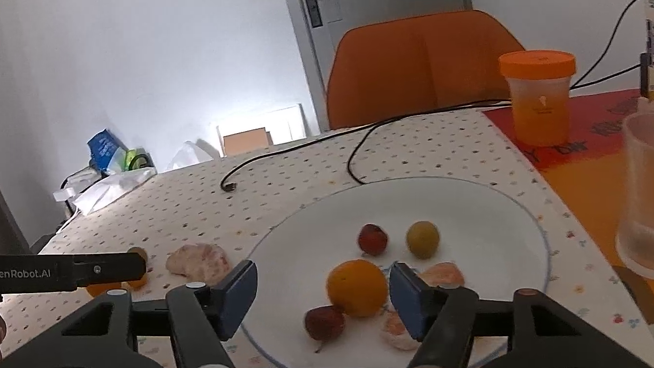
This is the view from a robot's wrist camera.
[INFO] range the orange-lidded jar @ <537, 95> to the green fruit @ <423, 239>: 24.9 centimetres.
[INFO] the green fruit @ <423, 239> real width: 2.5 centimetres.
